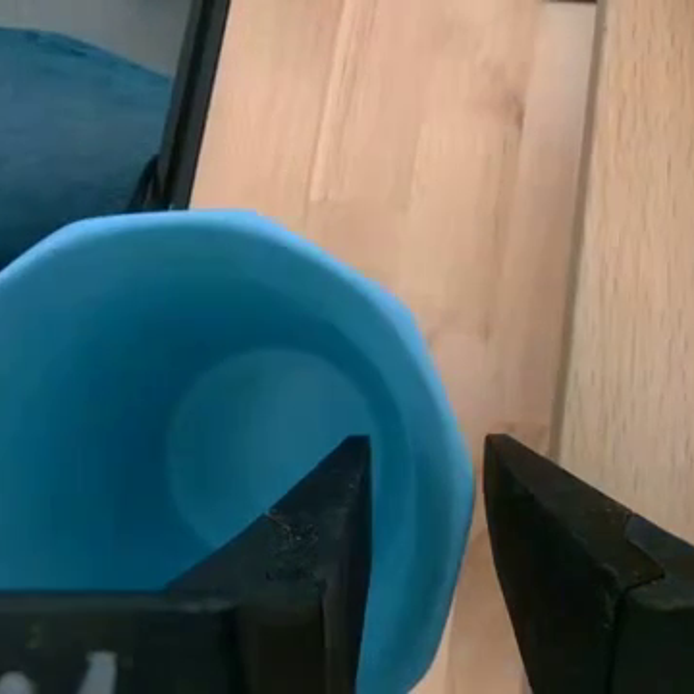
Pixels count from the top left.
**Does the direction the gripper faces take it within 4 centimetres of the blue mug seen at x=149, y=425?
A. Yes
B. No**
B

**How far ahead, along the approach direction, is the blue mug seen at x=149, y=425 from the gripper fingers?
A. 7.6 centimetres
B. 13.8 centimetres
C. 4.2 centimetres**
C

